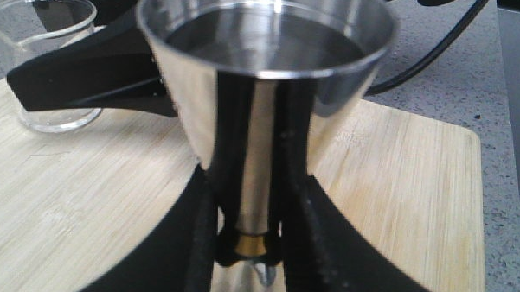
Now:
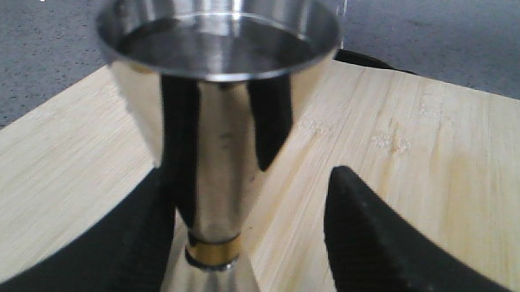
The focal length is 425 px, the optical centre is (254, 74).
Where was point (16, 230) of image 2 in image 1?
out of view
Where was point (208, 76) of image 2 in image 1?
moved
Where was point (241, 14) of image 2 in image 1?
moved
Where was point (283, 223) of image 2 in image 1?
hidden
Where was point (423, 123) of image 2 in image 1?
[330, 150]
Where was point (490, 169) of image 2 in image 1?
[389, 206]
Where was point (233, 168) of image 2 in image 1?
moved
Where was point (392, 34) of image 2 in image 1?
hidden
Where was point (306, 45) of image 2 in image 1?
moved
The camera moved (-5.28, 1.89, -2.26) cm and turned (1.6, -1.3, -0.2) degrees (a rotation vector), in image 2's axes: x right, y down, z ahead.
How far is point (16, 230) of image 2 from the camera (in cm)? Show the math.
Match in image 1: out of view, so can't triangulate
Estimated depth: about 17.5 cm
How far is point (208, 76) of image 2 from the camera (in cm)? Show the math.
Match in image 1: it moved, so can't triangulate
Estimated depth: about 6.9 cm
